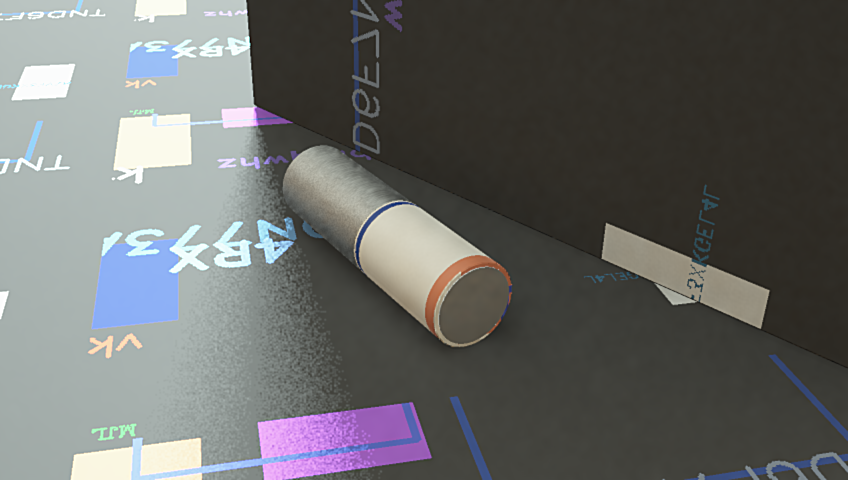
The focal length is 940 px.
depth to the battery at column 399, row 246:
185 mm
closer to viewer the point at column 55, row 63 vs the point at column 143, row 421:
the point at column 143, row 421
farther of the point at column 389, row 90 and the point at column 697, row 382:
the point at column 389, row 90
sensor-to-point at column 339, row 96 distance:
261 mm
measured depth of the point at column 578, row 224:
214 mm
the point at column 681, row 283 depth:
199 mm
